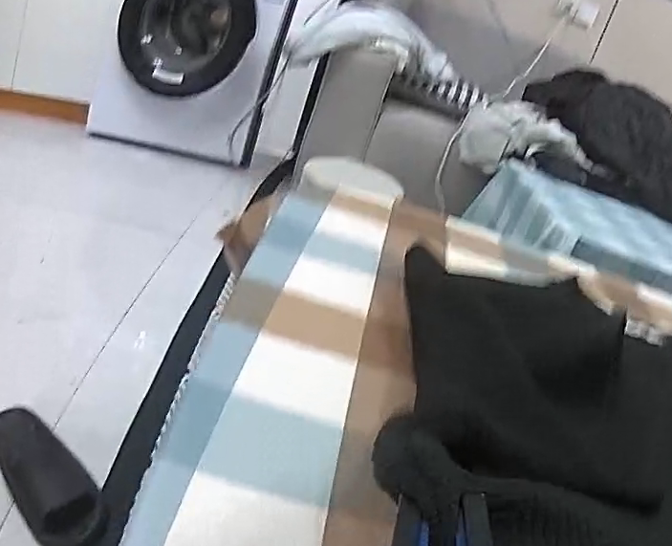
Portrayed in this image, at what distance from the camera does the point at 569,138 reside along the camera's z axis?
6.209ft

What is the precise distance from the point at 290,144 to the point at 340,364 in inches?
75.25

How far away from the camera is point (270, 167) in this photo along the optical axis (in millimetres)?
2300

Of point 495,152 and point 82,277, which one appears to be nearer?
point 82,277

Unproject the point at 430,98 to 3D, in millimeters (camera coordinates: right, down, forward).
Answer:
(321, -638, 2080)

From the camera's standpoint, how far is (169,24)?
6.975 feet

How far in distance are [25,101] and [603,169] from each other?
7.682 ft

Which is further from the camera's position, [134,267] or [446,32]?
[446,32]

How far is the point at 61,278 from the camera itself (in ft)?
4.444

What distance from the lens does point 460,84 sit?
2170 millimetres

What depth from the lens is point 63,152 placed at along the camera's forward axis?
6.703ft

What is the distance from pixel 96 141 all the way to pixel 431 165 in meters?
1.308

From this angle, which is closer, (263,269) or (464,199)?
(263,269)

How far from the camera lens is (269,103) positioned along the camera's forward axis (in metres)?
2.215

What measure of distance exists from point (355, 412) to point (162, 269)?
1232 mm

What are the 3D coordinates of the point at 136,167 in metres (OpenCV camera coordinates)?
(-0.730, -0.393, 2.068)

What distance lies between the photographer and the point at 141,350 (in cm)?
119.1
